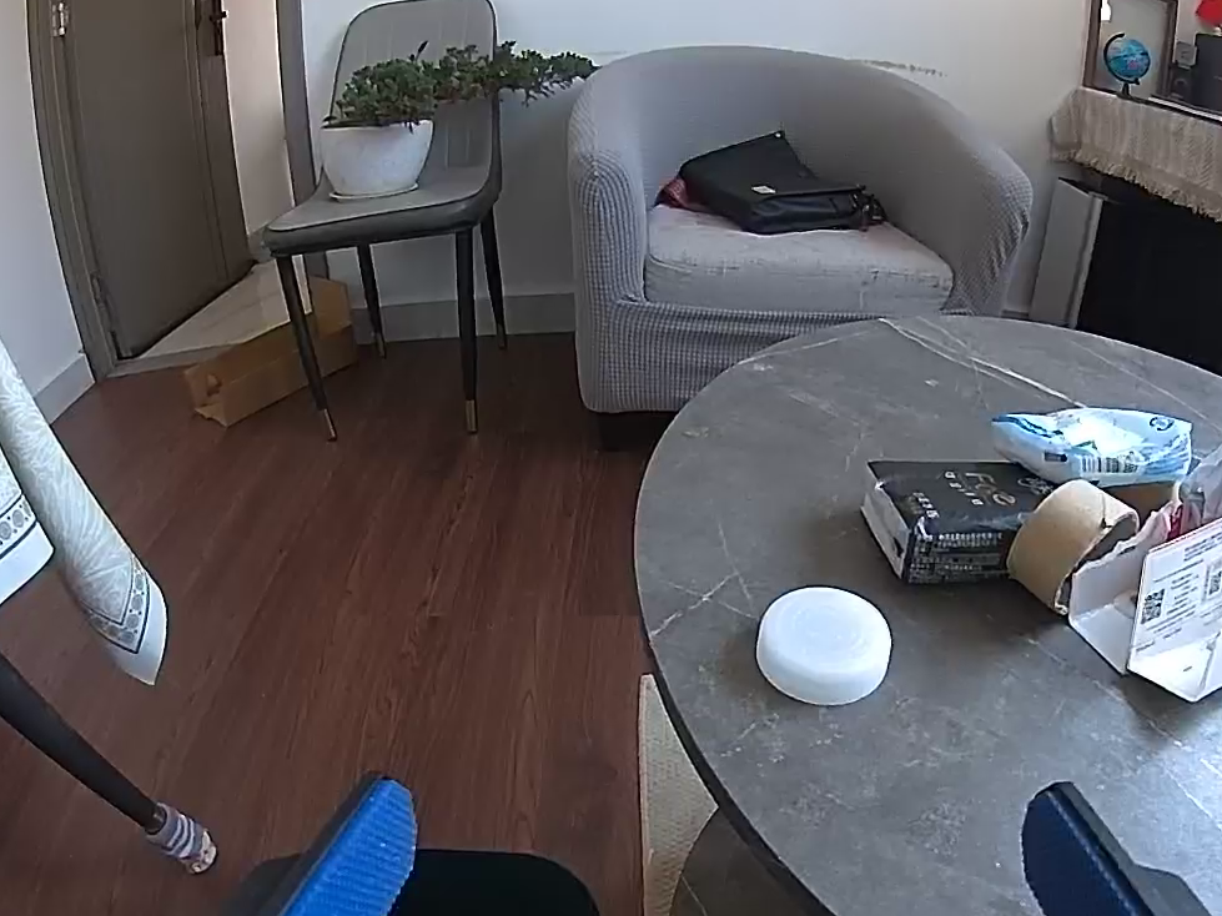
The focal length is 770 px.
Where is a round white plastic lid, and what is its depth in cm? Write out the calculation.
Position in the image: (826, 644)
Opposite edges: (759, 636), (889, 656)
Apparent span = √((889 - 759)² + (656 - 636)²) = 132 px
True span ≈ 3.9 cm
Distance = focal length × true span / apparent span = 770 × 3.9 / 132 = 22.8 cm
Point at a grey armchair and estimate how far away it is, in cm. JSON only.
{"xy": [680, 295], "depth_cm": 107.6}
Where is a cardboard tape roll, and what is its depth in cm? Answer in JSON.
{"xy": [1076, 521], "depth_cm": 22.3}
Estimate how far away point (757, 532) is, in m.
0.28
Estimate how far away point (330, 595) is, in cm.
101.1
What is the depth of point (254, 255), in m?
2.32
